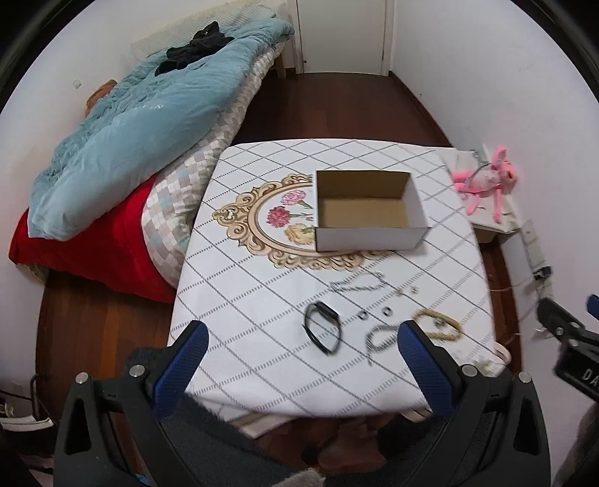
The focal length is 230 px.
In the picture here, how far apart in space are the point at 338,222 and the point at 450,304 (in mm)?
239

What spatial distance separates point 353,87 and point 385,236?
72.21 inches

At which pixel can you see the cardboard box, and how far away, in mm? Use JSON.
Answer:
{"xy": [369, 210], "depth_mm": 399}

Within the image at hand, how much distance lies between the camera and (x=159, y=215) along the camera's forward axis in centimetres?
40.6

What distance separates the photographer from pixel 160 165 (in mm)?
426

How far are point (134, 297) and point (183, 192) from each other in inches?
27.21

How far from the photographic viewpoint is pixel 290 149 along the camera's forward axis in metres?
0.495

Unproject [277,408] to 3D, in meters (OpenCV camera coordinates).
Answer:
(-0.034, 0.213, 0.266)

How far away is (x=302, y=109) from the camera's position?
53.24 inches

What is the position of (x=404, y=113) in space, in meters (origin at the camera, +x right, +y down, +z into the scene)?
(0.744, -1.019, 1.308)

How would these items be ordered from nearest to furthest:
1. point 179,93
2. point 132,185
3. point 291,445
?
point 132,185 < point 179,93 < point 291,445

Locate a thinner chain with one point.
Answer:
[358,286]

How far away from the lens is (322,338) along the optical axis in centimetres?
30.8

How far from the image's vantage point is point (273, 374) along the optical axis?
288mm

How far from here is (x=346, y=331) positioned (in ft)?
1.018

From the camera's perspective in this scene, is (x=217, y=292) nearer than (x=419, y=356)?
No

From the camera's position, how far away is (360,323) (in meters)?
0.313

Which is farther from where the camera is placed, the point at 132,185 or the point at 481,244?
the point at 481,244

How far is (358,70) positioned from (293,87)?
0.746 m
